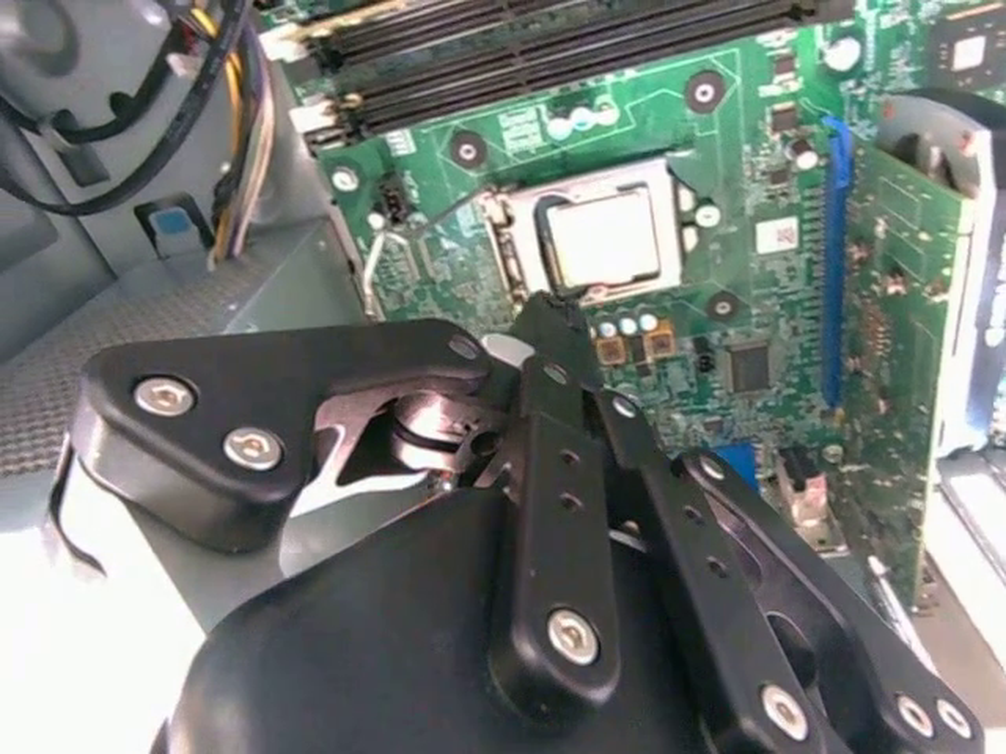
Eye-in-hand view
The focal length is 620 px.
(1) Measured from the camera's view, what's the offset of the motherboard at (755, 175) from the socket at (511, 236) in left/right, up/down and forward/back? I need it in centimeters. Use signs: + is left and up and forward. Return JSON.
Solution: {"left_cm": -8, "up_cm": 2, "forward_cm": -1}
(2) Does the cpu measure more than 8 centimeters in width? Return JSON.
Solution: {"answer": false}
(3) camera frame: the location of the motherboard at (755, 175) relative to the cpu at (612, 239), as left/right, up/down, forward/back distances? I need it in centimeters. Positive means left and up and forward. Return JSON.
Solution: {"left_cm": -5, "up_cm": 2, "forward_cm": -1}
